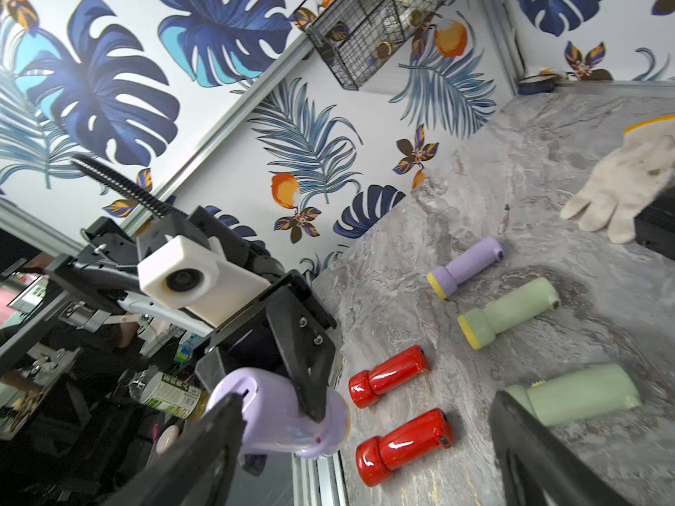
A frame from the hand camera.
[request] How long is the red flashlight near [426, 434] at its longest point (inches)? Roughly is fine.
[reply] 5 in
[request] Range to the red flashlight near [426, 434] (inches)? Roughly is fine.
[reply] 13 in
